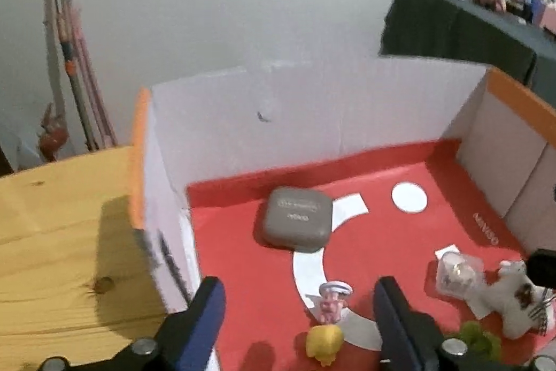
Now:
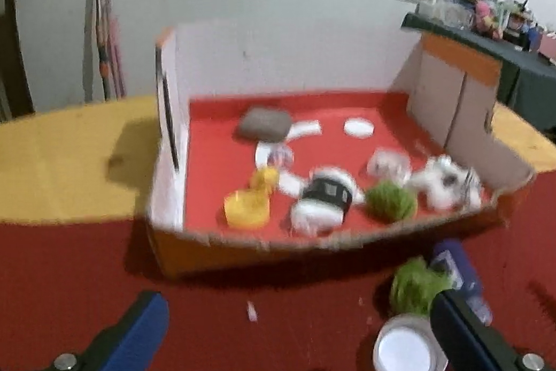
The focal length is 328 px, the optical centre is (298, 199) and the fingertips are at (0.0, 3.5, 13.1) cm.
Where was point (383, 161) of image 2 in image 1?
[453, 272]
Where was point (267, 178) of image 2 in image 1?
[330, 342]
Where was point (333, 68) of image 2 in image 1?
[380, 121]
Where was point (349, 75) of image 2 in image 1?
[397, 127]
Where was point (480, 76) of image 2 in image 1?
out of view
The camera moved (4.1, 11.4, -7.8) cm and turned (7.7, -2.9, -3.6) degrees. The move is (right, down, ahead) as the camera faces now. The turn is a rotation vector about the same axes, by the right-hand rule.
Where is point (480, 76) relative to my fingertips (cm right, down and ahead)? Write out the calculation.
In image 1: out of view, so can't triangulate
Depth by eye ≈ 24.5 cm
Right of the camera ≈ 16.2 cm
Down from the camera ≈ -10.9 cm
From the fingertips = (right, down, depth) - fingertips = (16.2, -10.9, 24.5) - (0.0, 3.5, 13.1) = (16.2, -14.4, 11.4) cm
Between the fingers? no
